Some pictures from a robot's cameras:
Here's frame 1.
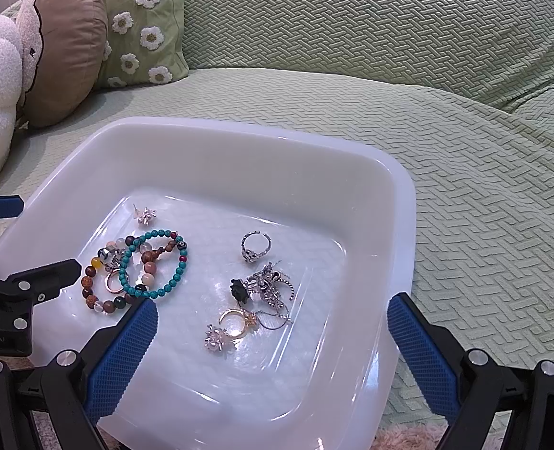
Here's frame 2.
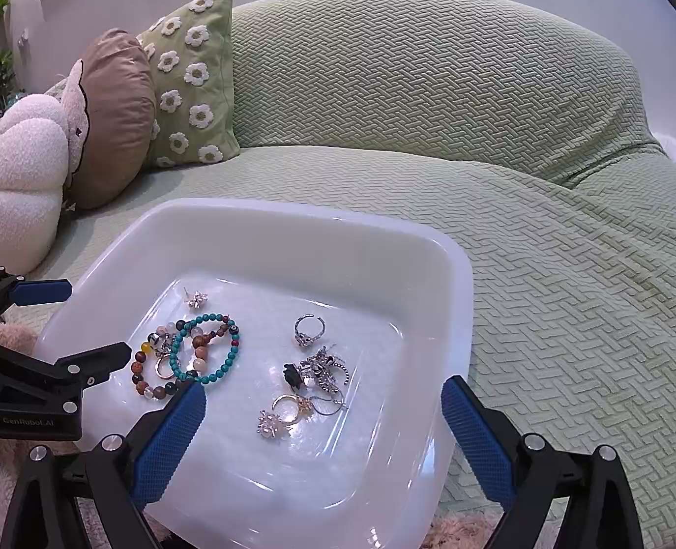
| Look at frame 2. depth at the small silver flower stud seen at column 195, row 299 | 25 cm |
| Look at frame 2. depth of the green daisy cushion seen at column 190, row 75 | 41 cm |
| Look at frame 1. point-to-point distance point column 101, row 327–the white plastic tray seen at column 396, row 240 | 22 cm |
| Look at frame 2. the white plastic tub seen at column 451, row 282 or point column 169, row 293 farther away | point column 169, row 293 |
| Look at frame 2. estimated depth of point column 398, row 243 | 20 cm |
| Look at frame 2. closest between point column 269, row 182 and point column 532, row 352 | point column 532, row 352 |
